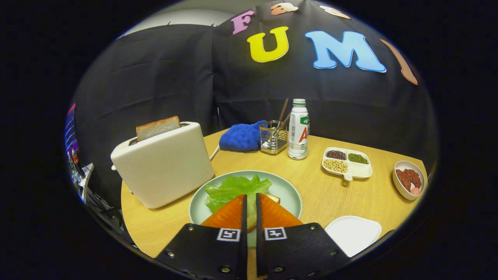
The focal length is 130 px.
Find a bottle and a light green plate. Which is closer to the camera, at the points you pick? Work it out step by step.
Bottle: at (298, 130), depth: about 34.2 cm
Light green plate: at (290, 194), depth: about 21.8 cm
Compare the depths: 21.8 < 34.2
Closer to the camera: light green plate
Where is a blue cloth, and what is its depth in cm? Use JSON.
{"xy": [241, 136], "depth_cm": 47.8}
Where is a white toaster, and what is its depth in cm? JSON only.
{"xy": [163, 165], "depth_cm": 20.6}
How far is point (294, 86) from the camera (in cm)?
53.9
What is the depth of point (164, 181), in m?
0.211
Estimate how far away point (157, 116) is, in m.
0.761
